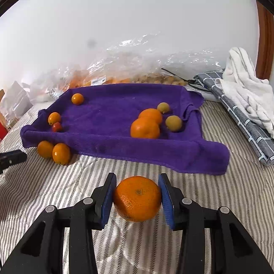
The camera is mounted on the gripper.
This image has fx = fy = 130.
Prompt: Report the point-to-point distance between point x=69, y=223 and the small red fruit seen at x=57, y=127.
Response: ~22 cm

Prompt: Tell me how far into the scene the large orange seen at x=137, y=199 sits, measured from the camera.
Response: ~9 cm

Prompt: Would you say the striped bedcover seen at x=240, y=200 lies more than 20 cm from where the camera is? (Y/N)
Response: N

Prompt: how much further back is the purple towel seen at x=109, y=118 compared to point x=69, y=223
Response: ~20 cm

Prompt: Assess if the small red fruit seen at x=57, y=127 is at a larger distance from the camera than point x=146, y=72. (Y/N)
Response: N

